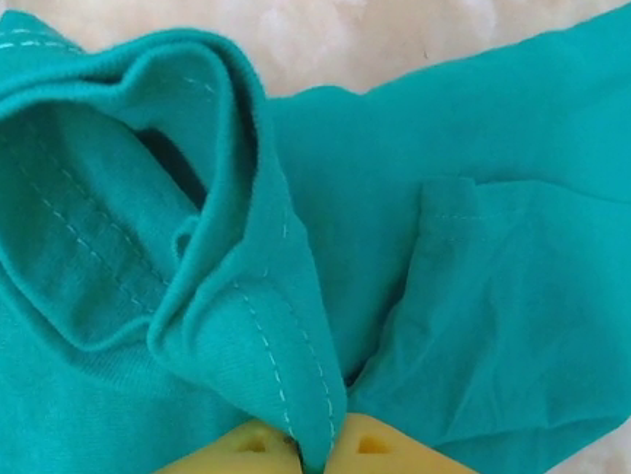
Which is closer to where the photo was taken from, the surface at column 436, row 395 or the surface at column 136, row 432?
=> the surface at column 136, row 432
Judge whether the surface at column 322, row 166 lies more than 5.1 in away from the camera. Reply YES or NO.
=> YES
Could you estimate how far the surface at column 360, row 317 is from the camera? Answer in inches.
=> 7.0 in
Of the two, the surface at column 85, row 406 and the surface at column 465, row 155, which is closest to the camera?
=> the surface at column 85, row 406
